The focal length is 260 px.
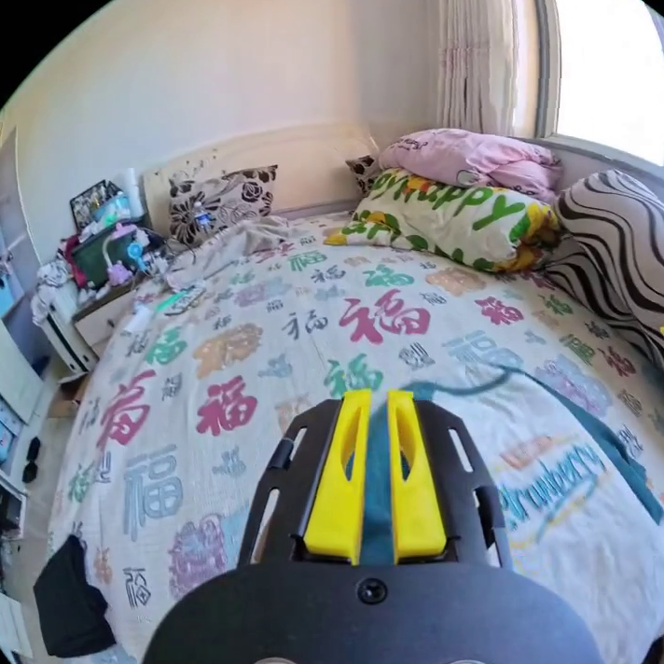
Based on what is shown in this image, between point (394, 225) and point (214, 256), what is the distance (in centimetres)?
83.3

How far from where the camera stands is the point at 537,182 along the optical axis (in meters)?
0.772

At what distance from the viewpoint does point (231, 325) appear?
29.68 inches

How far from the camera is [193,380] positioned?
0.585 meters

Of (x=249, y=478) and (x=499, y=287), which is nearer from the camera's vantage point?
(x=249, y=478)

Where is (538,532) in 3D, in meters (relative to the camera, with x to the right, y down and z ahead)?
(0.276, 0.263, 0.207)

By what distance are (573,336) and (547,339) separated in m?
0.116

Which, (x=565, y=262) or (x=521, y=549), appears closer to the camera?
(x=521, y=549)

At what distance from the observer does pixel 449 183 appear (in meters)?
0.957

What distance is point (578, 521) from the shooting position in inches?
7.63

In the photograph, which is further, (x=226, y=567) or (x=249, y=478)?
(x=249, y=478)

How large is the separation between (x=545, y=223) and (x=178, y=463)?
128.7cm

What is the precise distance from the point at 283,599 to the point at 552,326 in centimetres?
82.7

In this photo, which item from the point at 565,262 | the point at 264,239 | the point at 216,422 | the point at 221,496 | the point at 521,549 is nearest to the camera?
the point at 521,549

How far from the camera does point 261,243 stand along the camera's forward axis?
4.108 ft

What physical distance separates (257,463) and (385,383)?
10.57 inches

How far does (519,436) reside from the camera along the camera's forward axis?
1.087 feet

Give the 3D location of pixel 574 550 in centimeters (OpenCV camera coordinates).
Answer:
(32.7, 28.9, 16.5)

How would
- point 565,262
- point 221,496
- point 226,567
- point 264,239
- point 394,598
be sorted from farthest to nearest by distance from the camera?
point 264,239, point 565,262, point 221,496, point 226,567, point 394,598

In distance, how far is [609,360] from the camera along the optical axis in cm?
43.9

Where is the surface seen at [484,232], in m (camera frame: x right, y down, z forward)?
(0.506, -0.371, 0.790)

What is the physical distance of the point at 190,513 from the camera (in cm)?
33.0

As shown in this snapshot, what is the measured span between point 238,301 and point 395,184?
0.966 metres
